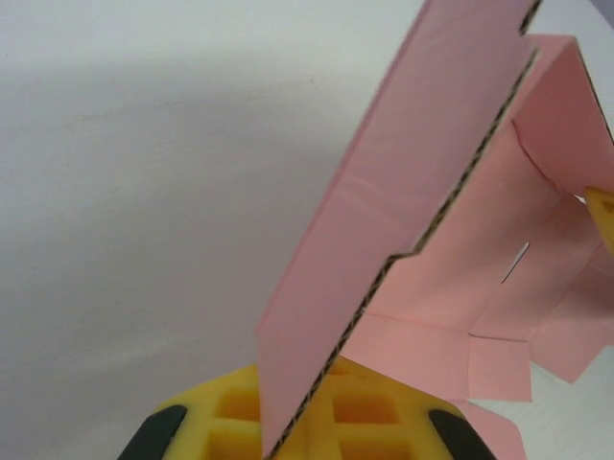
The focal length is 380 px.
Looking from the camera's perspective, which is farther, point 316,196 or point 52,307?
point 316,196

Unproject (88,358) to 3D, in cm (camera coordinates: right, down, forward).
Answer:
(-9.9, 5.9, 17.1)

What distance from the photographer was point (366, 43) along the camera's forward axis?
316 mm

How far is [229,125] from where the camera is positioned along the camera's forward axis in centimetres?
24.4

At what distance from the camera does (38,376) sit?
0.163m

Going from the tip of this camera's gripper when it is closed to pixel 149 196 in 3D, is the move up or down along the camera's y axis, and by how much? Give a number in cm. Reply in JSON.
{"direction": "up", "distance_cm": 5.3}

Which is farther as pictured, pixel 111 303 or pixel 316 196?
pixel 316 196

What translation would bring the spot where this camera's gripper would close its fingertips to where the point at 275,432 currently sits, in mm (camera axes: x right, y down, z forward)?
(-6, -4, -36)

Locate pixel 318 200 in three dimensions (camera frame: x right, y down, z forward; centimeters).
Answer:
(1.0, -1.9, 24.2)

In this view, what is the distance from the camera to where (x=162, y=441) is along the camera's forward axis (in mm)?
55

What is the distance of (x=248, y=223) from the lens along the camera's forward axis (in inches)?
8.71

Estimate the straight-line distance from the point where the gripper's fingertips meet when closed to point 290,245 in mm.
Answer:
133

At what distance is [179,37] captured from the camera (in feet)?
0.850

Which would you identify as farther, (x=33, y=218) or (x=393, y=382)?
(x=33, y=218)

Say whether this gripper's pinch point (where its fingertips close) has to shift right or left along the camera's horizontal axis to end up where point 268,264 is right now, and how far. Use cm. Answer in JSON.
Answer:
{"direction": "left", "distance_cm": 2.2}

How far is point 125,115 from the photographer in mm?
224

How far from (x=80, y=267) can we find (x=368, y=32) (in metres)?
0.288

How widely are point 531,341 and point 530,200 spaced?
10.7 centimetres

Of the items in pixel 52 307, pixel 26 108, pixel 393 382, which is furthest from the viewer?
pixel 26 108

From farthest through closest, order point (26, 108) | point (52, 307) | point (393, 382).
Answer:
point (26, 108) → point (52, 307) → point (393, 382)

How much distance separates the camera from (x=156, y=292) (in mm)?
191

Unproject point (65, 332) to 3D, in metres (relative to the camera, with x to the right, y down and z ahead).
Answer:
(-0.110, 0.047, 0.172)

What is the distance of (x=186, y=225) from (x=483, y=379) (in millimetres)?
188

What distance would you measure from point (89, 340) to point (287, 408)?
5.90 inches

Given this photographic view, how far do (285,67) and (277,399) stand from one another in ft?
0.849

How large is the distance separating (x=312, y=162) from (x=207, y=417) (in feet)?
0.677

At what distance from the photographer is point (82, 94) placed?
221 millimetres
